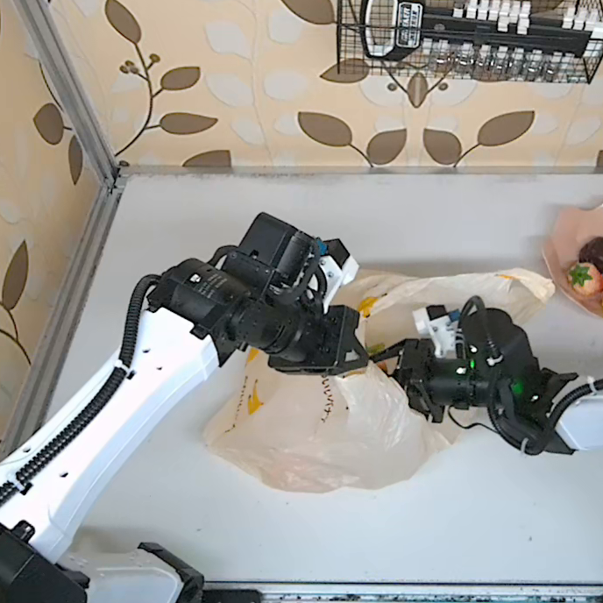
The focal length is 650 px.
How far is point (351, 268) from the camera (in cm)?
72.6
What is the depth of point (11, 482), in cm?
41.1
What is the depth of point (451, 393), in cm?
76.9
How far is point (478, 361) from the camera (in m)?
0.704
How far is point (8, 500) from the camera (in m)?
0.411
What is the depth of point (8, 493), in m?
0.408
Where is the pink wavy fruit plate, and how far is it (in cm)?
(567, 230), 109.4 cm
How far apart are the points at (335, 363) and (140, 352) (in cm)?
20.5
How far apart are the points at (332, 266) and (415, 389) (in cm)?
18.9
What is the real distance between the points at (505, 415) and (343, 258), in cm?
24.9
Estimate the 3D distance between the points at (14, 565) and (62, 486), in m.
0.050
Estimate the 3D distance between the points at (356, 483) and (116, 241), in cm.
63.4
